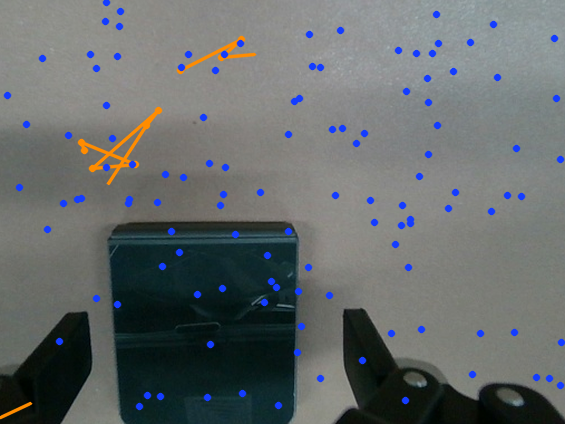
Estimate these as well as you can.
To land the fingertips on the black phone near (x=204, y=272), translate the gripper 0.4 cm to the left, 1.9 cm up and 0.2 cm back.
